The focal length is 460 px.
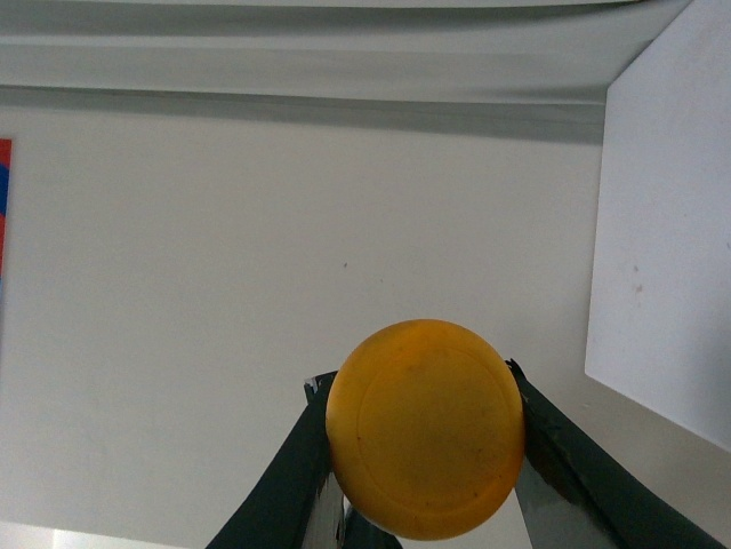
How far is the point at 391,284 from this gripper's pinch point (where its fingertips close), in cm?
69.3

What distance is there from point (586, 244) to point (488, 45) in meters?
0.363

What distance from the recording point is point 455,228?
2.565 feet

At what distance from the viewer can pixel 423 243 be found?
30.99 inches

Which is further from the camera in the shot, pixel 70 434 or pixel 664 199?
pixel 70 434

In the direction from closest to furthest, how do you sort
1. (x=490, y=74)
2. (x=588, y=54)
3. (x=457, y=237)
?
(x=588, y=54), (x=490, y=74), (x=457, y=237)

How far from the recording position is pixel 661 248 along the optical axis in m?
0.547

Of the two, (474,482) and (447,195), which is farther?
(447,195)

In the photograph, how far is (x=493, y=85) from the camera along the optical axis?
2.368 ft

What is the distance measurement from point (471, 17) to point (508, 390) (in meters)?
0.570

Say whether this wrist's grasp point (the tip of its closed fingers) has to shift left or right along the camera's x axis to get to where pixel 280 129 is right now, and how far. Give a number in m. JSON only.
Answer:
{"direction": "left", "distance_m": 0.161}

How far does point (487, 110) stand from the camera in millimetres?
775

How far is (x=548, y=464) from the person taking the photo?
0.249ft

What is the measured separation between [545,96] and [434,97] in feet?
0.604

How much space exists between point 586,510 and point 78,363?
98.1 cm

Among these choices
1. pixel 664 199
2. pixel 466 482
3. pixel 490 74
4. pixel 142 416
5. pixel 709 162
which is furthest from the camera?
pixel 142 416

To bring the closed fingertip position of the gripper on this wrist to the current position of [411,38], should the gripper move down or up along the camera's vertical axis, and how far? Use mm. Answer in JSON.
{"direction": "up", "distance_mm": 332}

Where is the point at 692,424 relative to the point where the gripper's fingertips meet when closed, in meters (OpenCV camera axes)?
(0.327, 0.126, 0.361)

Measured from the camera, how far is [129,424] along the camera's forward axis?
0.843 m

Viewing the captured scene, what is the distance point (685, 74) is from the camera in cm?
52.3

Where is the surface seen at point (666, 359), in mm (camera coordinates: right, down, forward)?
(347, 92, 520)

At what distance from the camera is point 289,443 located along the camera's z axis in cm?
7.7

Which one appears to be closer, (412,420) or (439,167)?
(412,420)

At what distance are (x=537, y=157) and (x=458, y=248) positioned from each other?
204mm

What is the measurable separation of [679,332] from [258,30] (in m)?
0.608

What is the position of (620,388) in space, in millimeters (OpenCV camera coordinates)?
(352, 150, 625)

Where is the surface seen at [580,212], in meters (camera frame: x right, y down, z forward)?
(0.361, -0.115, 0.761)
